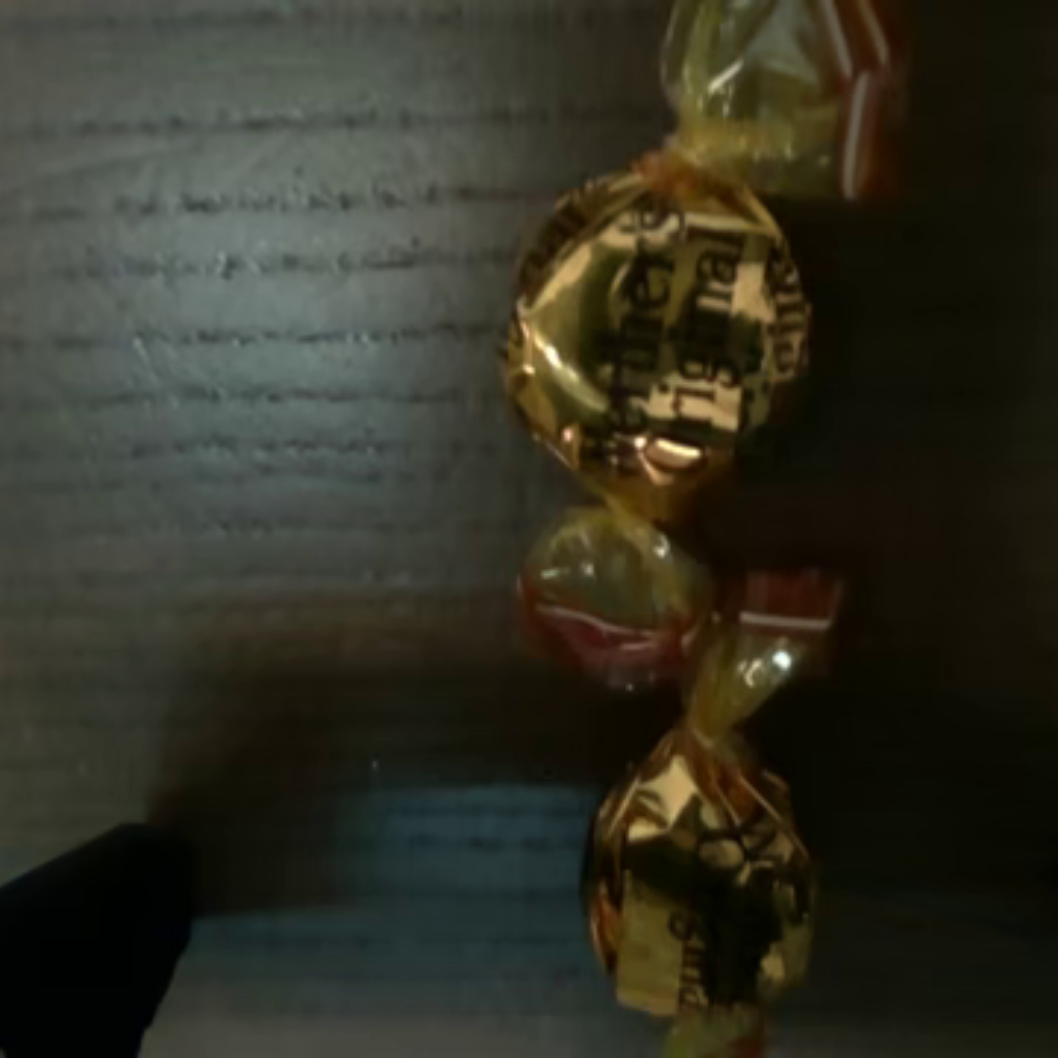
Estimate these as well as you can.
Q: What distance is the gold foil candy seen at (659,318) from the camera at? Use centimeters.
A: 6.6
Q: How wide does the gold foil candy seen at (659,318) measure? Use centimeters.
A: 2.1
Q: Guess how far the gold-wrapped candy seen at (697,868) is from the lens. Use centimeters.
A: 8.0
